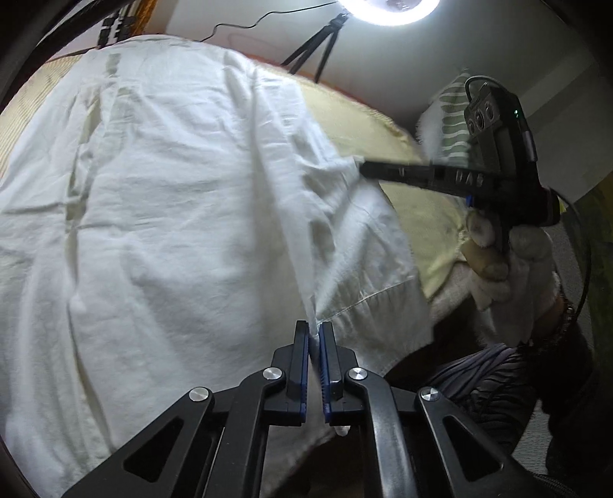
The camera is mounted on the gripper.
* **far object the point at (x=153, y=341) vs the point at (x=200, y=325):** The point at (x=200, y=325).
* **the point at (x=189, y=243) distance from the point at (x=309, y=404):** 0.126 meters.
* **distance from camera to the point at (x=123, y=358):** 0.076 meters.
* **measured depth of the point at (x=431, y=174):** 0.140 meters.
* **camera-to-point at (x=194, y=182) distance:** 0.150 meters.
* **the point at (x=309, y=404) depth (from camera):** 0.131 meters.
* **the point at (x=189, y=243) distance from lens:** 0.130 meters.
